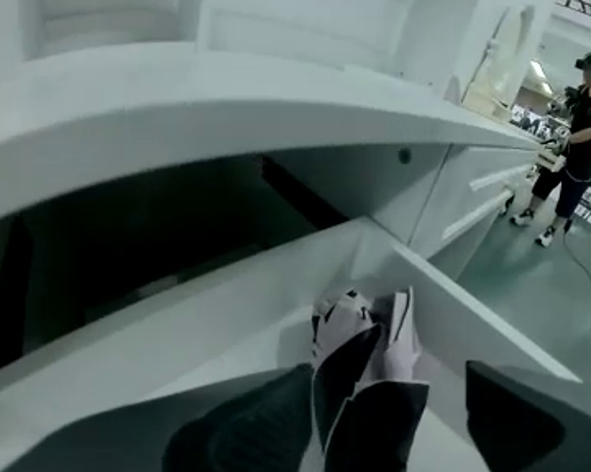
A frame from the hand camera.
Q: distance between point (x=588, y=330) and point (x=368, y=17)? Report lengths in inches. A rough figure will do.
76 in
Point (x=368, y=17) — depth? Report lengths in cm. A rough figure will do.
60 cm
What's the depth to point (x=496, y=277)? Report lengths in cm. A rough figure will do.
107 cm
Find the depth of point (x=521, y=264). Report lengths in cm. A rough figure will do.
116 cm
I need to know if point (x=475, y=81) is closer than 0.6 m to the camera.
nope
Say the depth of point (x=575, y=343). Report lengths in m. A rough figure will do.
0.68 m
